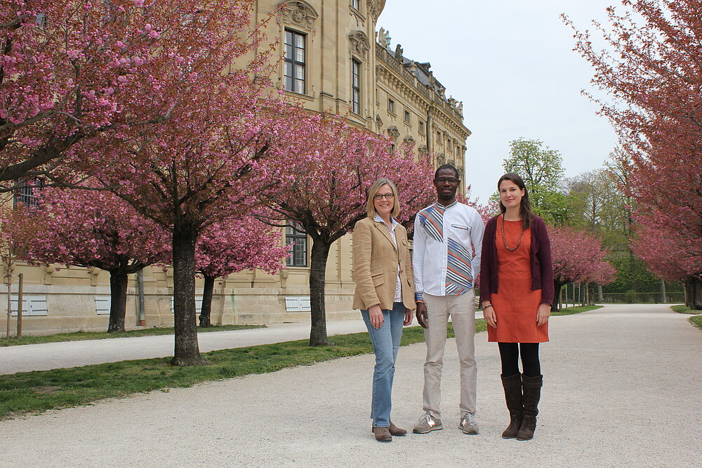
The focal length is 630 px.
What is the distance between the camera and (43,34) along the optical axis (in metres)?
7.66

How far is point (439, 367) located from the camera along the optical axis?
18.0 feet

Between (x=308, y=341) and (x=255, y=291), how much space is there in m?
13.0

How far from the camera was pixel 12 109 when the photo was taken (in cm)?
723

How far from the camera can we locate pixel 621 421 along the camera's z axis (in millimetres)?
5762

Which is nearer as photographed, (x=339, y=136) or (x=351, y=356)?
(x=351, y=356)

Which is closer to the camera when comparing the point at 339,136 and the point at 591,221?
the point at 339,136

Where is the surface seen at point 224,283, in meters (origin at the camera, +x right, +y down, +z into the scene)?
(-5.64, 2.20, 28.09)

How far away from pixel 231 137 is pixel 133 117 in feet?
11.1

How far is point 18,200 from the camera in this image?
2089cm

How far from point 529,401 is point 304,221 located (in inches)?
415

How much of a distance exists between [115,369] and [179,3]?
5980 mm

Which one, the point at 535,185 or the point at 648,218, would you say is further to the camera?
the point at 535,185

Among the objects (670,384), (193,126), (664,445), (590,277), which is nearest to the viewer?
(664,445)

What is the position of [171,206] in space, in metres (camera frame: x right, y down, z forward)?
(-3.20, -0.49, 11.25)

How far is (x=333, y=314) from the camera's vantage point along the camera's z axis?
3130 centimetres

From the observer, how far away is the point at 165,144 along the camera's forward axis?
9.72m

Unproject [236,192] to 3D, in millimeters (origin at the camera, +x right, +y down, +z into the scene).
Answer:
(-2009, -723, 11109)

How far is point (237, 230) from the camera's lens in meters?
23.3

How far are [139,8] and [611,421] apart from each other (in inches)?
278

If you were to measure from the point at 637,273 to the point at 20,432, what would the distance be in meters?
78.1

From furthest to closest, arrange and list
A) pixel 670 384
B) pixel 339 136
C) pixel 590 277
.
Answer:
pixel 590 277 > pixel 339 136 > pixel 670 384

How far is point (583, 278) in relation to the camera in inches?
1932
